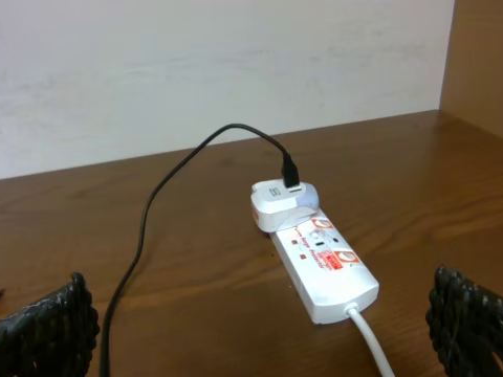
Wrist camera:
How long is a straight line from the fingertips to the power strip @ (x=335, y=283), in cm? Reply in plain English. The gap between the jaw tips and the power strip @ (x=335, y=283) is about 20.8 cm.
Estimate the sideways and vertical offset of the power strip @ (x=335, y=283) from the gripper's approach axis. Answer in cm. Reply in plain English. Aligning the claw with the power strip @ (x=335, y=283) in the gripper's own frame takes 6.7 cm to the right and 12.1 cm down.
